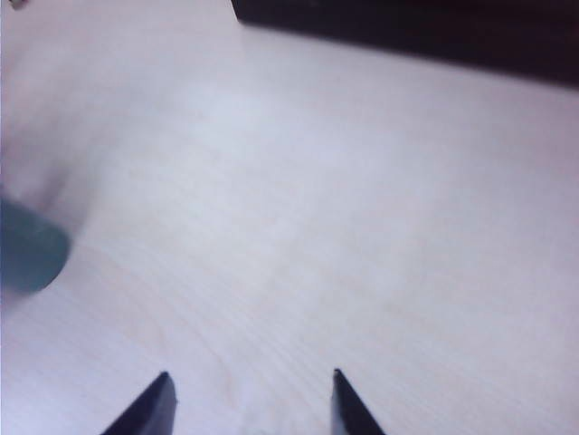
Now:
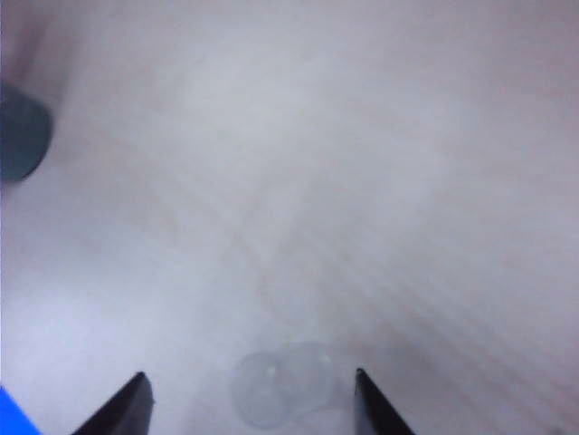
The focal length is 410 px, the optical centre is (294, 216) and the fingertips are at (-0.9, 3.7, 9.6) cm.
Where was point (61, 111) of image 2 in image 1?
[77, 239]
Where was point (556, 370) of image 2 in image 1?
out of view
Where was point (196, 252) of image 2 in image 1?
[177, 360]
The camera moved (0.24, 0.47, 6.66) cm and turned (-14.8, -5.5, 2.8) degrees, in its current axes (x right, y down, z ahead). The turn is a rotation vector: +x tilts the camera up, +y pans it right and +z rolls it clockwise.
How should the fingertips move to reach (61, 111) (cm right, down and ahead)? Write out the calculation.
Match in image 1: (77, 239)
Lens distortion: small
Without the rotation = (77, 239) rotated by (14.8, 5.5, -2.8) degrees = (121, 143)
Shift in x = 121 - 61 = 60 px
Pixels from centre = 121 - 294 = -173 px
Depth = (focal length * move right - pixels from centre * move ahead) / shift = (410 * 0.24 - (-173) * 6.66) / 60 = (98.4 - (-1152.18)) / 60 = 1250.58 / 60 = 20.8 cm
Right of the camera = (x - centre x) * depth / focal length = (61 - 294) * 20.8 / 410 = -11.8 cm
Down from the camera = (y - centre y) * depth / focal length = (111 - 216) * 20.8 / 410 = -5.3 cm
Offset = (right, down, depth) - fingertips = (-11.8, -5.3, 20.8) - (-0.9, 3.7, 9.6) = (-10.9, -9.0, 11.2) cm
Between the fingers? no
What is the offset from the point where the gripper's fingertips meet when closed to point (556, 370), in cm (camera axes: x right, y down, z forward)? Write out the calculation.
Match in image 1: out of view, so can't triangulate
Depth ~ 11.0 cm
Right of the camera = (x - centre x) * depth / focal length = (556 - 294) * 11.0 / 410 = 7.0 cm
Down from the camera = (y - centre y) * depth / focal length = (370 - 216) * 11.0 / 410 = 4.1 cm
Offset = (right, down, depth) - fingertips = (7.0, 4.1, 11.0) - (-0.9, 3.7, 9.6) = (7.9, 0.4, 1.4) cm
Between the fingers? no
